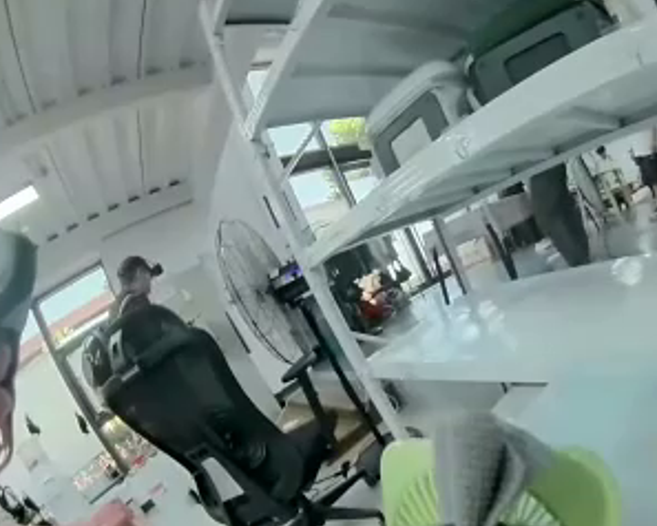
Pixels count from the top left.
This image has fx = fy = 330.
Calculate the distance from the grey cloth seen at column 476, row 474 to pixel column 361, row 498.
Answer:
168.8 cm
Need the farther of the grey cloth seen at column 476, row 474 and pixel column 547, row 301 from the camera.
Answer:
pixel column 547, row 301
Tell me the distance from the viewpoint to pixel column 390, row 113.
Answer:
80.3 cm
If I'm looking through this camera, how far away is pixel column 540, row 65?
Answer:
49.7 cm
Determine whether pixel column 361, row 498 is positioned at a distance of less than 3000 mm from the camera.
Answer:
yes
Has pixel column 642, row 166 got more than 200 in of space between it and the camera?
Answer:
no
